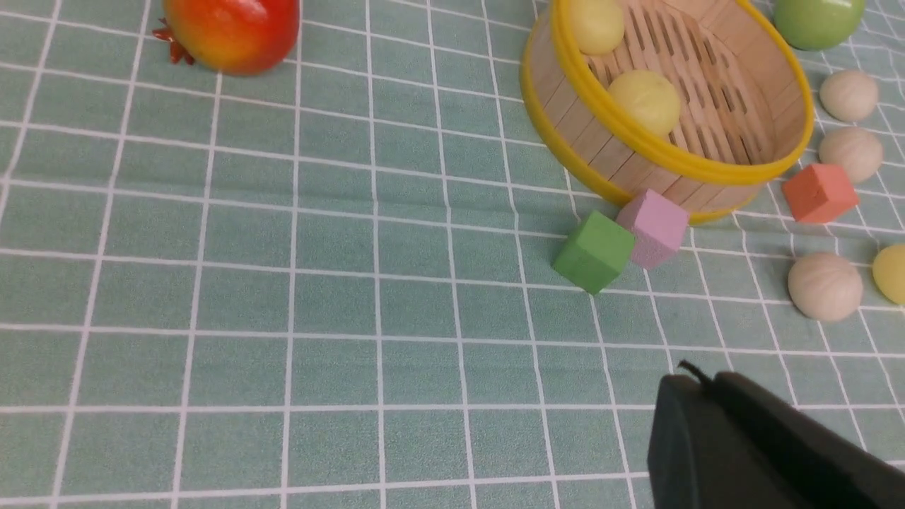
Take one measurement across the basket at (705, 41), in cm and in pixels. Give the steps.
Real span: about 22.4 cm
Edge pixels: (527, 111), (812, 111)
Span in the image = 812 - 527 = 285 px
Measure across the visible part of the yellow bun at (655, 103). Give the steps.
Real span: about 5.3 cm
Edge pixels: (624, 73), (677, 124)
Span in the image = sqrt((677 - 624)^2 + (124 - 73)^2) = 74 px
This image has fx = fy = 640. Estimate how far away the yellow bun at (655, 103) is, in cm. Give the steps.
Depth = focal length * real span / span in the image = 640 * 5.3 / 74 = 45.8 cm
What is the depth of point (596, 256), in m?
0.41
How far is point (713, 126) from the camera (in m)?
0.52
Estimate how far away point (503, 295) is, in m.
0.41
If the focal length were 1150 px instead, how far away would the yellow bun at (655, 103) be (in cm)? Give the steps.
Depth = focal length * real span / span in the image = 1150 * 5.3 / 74 = 82.4 cm
